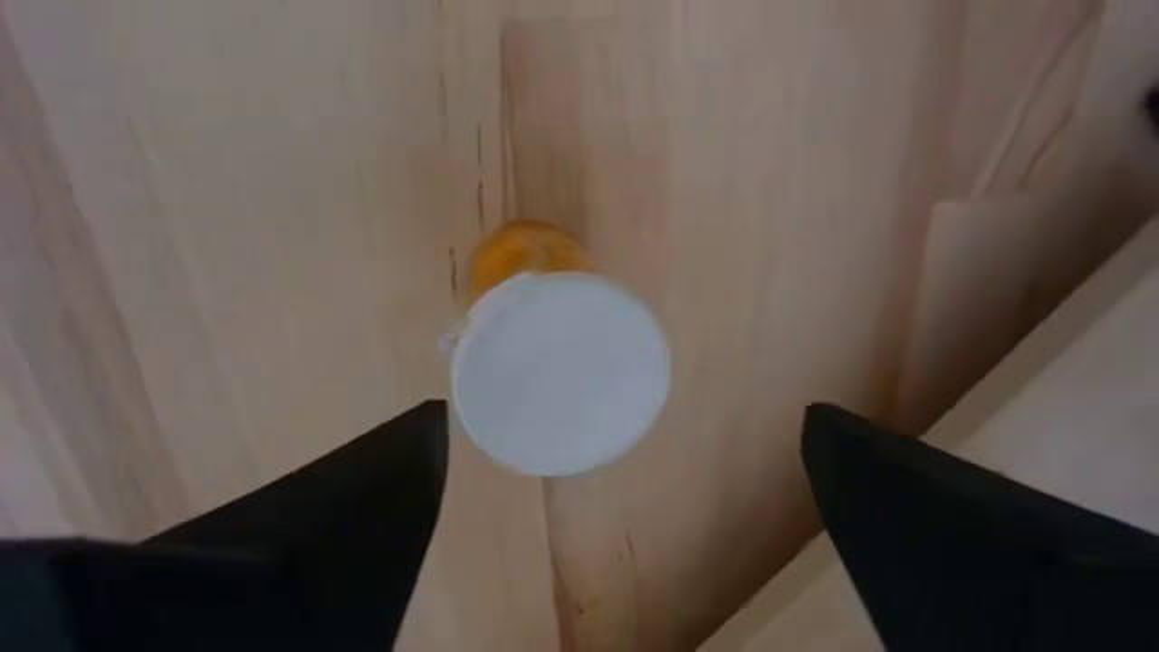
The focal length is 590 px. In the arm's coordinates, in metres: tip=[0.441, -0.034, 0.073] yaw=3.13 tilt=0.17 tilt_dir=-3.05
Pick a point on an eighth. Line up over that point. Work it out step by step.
Eighth: pixel (558, 370)
Going straight down, the gripper lands at: (624, 407)
Error right in the image ~ -0.013 m
Error up in the image ~ 0.009 m
Image right, in the arm's axes = (cos(yaw), sin(yaw)) = (cos(3.13), sin(3.13)) = (-1.000, 0.012)
Image up, in the arm's axes = (-sin(yaw), cos(yaw)) = (-0.012, -1.000)
Move = error right * image right + error up * image up = -0.013 * (-1.000, 0.012) + 0.009 * (-0.012, -1.000) = (0.013, -0.009) m
Goal = tip + move = (0.441, -0.034) + (0.013, -0.009) = (0.454, -0.043) m
Distance to move = sqrt(0.013**2 + (-0.009)**2) = 0.016 m
Already lined up (within 0.02 m)? 0.016 < 0.02, so yes
